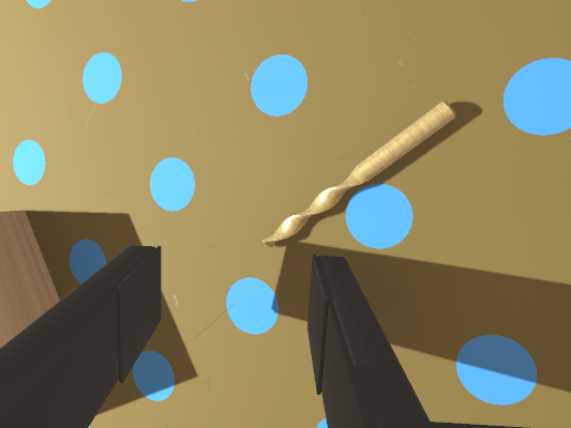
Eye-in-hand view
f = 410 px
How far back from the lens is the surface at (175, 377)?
15.0 cm.
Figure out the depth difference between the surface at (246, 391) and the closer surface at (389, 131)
2.1 cm.
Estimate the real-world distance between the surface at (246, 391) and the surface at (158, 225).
6.6 cm.
